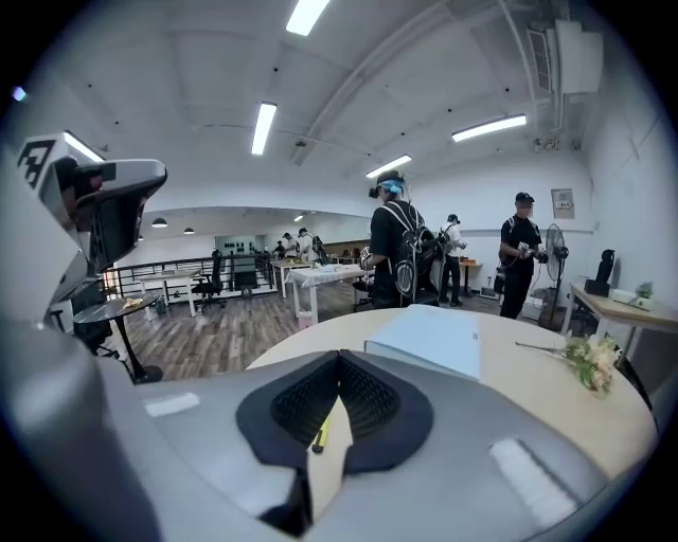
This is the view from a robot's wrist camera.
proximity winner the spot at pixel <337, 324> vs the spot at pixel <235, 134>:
The spot at pixel <337, 324>.
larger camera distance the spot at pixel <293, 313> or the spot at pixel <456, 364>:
The spot at pixel <293, 313>.
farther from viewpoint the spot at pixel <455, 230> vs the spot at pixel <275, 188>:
The spot at pixel <275, 188>.
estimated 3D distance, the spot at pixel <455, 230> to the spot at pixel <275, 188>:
419 cm.
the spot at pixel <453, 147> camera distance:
263 cm.
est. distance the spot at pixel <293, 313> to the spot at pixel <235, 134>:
391 cm.
